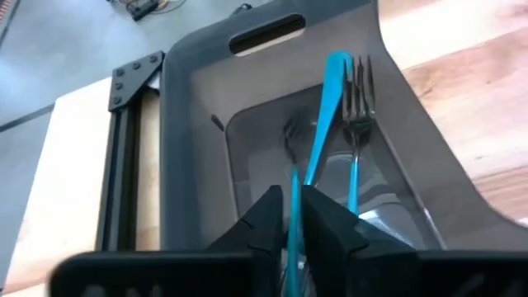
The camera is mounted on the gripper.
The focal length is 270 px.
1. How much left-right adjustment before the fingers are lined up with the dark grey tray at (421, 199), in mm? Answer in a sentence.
To line the gripper up with the dark grey tray at (421, 199), it needs to move 91 millimeters right.
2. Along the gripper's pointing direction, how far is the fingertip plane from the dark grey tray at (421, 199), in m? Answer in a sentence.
Only counting the approach direction, the dark grey tray at (421, 199) is forward of the fingertip plane by 0.06 meters.
